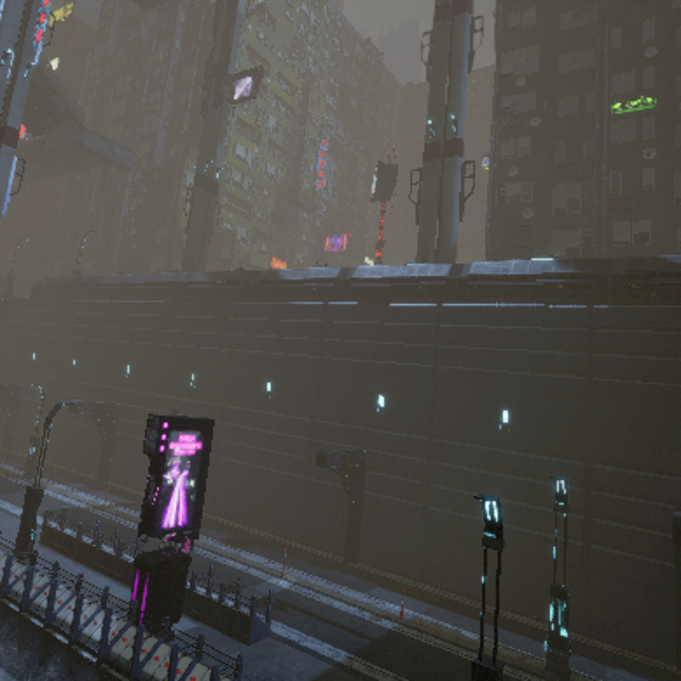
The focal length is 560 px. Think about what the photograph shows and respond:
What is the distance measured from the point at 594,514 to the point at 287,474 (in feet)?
44.3

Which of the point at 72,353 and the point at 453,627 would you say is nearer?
the point at 453,627

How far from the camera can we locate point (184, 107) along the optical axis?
54.1 metres

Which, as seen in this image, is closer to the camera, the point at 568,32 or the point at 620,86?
the point at 620,86

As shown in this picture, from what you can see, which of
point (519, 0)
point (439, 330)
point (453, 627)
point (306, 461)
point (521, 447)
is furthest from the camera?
point (519, 0)

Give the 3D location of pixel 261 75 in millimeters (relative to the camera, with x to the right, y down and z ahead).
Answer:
(-6051, -20041, 39986)

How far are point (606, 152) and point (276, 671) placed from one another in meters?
30.9

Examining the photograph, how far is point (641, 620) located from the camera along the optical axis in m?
21.9

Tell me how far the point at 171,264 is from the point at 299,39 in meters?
37.9

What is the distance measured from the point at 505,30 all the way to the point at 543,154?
9.11 metres

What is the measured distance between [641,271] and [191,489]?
1868 centimetres

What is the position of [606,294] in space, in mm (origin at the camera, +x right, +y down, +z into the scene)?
(10219, -1985, 23746)

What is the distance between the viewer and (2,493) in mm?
28236

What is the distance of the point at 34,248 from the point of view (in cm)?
6353

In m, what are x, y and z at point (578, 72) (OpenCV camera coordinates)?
(14.66, -16.97, 36.14)

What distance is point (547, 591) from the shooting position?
23.4m

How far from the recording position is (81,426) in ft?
123

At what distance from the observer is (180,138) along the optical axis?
53653 millimetres

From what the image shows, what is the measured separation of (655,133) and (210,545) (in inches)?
1240

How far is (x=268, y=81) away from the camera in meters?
63.9

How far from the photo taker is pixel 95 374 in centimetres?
3798

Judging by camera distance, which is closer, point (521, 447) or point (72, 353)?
point (521, 447)

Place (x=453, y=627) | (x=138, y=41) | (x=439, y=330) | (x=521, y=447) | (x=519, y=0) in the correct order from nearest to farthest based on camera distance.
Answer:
(x=453, y=627)
(x=521, y=447)
(x=439, y=330)
(x=519, y=0)
(x=138, y=41)
